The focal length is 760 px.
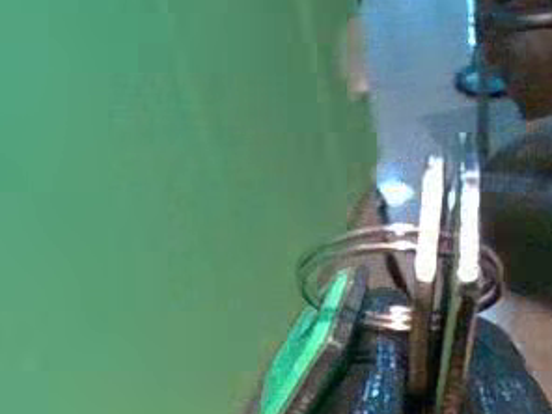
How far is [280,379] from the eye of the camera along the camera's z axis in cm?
7.9

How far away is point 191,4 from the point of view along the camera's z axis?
31.4cm

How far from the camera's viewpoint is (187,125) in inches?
12.38

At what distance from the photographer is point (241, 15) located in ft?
1.160
